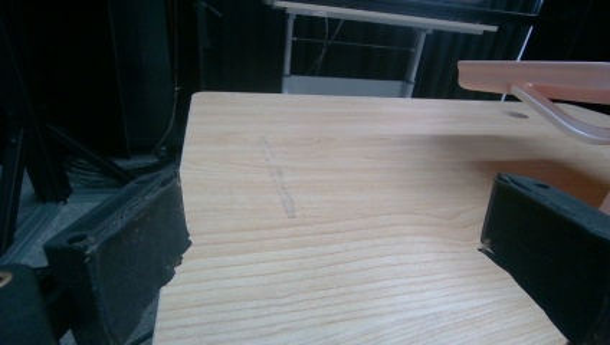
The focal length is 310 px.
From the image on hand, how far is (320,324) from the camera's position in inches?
5.72

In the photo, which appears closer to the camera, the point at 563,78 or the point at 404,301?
the point at 404,301

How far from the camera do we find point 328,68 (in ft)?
4.190

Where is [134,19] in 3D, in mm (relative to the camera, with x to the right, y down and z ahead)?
(-560, -504, 1017)

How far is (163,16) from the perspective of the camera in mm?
1029

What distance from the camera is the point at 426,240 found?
0.206 metres

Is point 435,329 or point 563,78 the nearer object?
point 435,329

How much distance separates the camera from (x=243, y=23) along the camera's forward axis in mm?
1133

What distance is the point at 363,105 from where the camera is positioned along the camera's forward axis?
1.537 ft

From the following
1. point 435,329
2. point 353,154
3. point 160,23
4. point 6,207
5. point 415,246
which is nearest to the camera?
point 435,329

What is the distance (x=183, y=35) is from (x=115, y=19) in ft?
0.674

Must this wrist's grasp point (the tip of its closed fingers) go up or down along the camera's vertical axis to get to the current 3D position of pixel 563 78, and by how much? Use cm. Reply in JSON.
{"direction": "up", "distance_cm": 8.7}

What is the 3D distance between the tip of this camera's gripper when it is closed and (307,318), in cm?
7.1

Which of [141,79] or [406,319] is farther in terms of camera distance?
[141,79]

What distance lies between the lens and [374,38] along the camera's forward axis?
1267 mm

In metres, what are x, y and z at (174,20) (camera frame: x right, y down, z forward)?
(-0.442, -0.516, 1.052)

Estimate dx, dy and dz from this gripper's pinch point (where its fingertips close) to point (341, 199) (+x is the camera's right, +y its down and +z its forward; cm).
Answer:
(1.9, 1.3, 12.8)

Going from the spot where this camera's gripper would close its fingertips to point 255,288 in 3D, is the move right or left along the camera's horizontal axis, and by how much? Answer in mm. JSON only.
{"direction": "left", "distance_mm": 35}

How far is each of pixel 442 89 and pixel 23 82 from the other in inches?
59.60

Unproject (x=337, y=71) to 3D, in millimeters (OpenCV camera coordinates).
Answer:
(133, -420, 1289)

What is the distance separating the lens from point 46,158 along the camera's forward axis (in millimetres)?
880

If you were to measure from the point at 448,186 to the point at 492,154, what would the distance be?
4.66 inches

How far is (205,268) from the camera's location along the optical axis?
0.551 ft

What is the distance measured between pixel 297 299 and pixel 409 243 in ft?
0.286

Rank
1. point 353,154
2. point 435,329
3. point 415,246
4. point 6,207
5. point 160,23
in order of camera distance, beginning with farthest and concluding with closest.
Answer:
point 160,23 > point 6,207 > point 353,154 > point 415,246 > point 435,329

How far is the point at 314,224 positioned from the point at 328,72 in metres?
1.168

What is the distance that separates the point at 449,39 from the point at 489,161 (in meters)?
1.238
